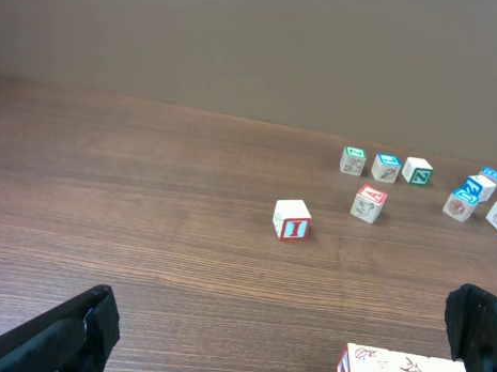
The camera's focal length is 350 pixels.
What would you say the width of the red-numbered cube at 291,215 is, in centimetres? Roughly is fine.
4
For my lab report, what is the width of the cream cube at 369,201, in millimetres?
31
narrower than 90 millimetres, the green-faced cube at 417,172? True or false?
True
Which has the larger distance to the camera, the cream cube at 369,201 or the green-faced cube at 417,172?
green-faced cube
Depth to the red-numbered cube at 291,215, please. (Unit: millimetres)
351
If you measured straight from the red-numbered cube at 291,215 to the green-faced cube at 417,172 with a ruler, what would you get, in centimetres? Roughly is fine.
25
